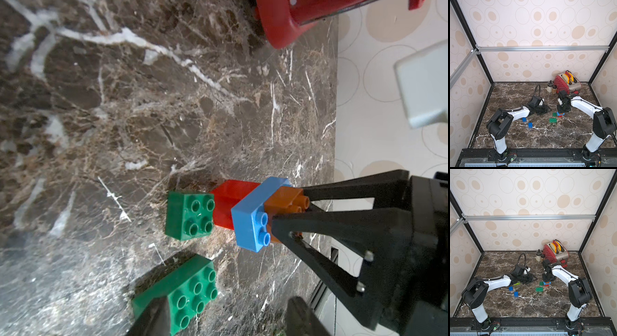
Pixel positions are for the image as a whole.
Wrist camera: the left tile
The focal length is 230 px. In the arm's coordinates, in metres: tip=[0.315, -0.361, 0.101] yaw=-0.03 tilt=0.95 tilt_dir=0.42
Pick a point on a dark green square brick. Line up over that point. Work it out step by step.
Dark green square brick: pixel (189, 215)
Where the gripper would land: (118, 252)
Gap right in the image ≈ 0.045 m
Gap up in the image ≈ 0.016 m
Image right, in the arm's axes = (cos(yaw), sin(yaw)) = (cos(-0.03), sin(-0.03)) = (1.000, -0.030)
Image up, in the arm's axes = (-sin(yaw), cos(yaw)) = (0.030, 1.000)
Move = gap right × image right + gap up × image up = 0.045 × (1.000, -0.030) + 0.016 × (0.030, 1.000) = (0.045, 0.015) m
New position = tip + move = (0.315, -0.361) + (0.045, 0.015) = (0.360, -0.346) m
Length of the move = √(0.045² + 0.015²) = 0.047 m
Lined up before the move (within 0.02 m)? 0.047 ≥ 0.02, so no
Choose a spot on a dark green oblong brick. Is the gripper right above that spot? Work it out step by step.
Dark green oblong brick: pixel (183, 295)
Where the gripper would land: (118, 252)
Gap right in the image ≈ 0.034 m
Gap up in the image ≈ -0.036 m
Image right, in the arm's axes = (cos(yaw), sin(yaw)) = (cos(-0.03), sin(-0.03)) = (1.000, -0.030)
Image up, in the arm's axes = (-sin(yaw), cos(yaw)) = (0.030, 1.000)
Move = gap right × image right + gap up × image up = 0.034 × (1.000, -0.030) + (-0.036) × (0.030, 1.000) = (0.033, -0.037) m
New position = tip + move = (0.315, -0.361) + (0.033, -0.037) = (0.348, -0.398) m
Length of the move = √(0.033² + (-0.037)²) = 0.050 m
Lined up (within 0.02 m)? 0.050 ≥ 0.02, so no
